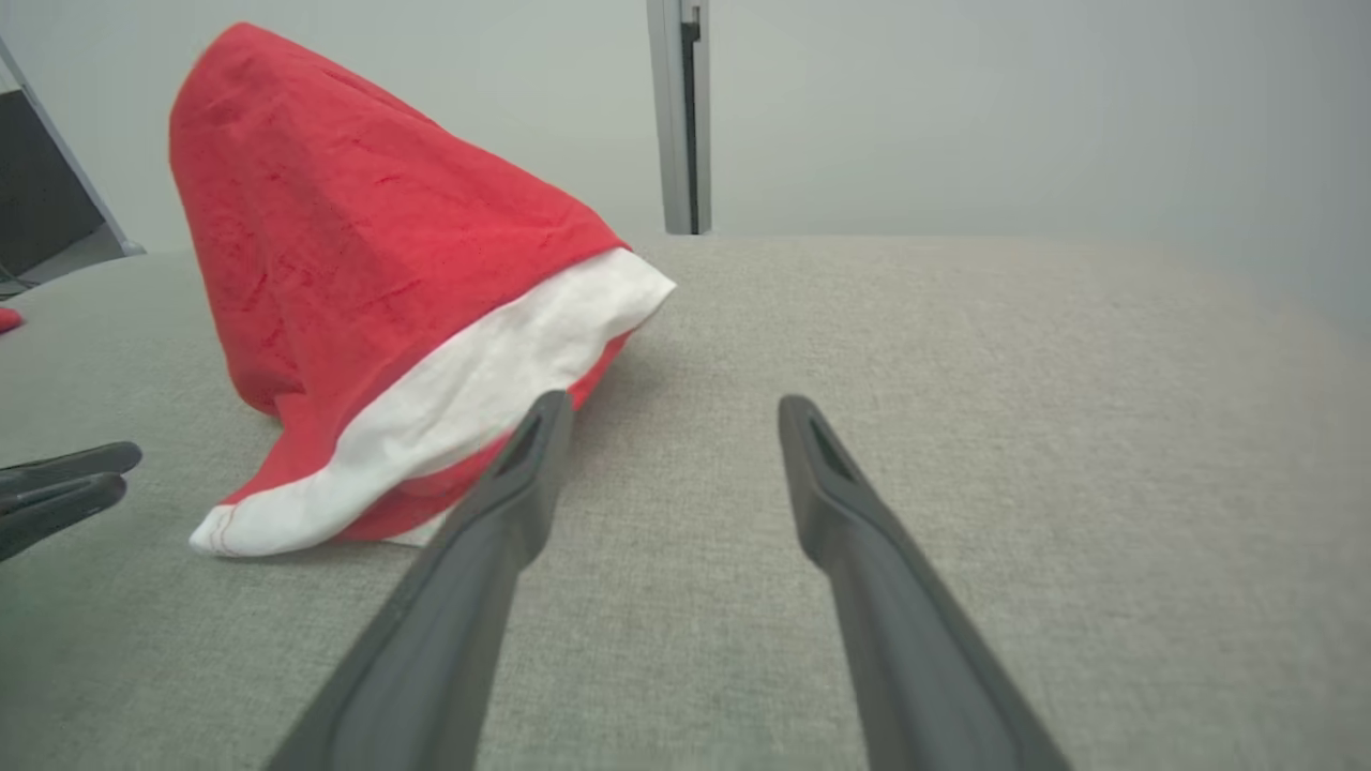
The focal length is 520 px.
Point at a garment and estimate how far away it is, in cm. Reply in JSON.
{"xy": [373, 280], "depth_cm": 16.7}
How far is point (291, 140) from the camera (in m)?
0.17
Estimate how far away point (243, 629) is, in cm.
16.8
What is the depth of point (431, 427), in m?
0.16
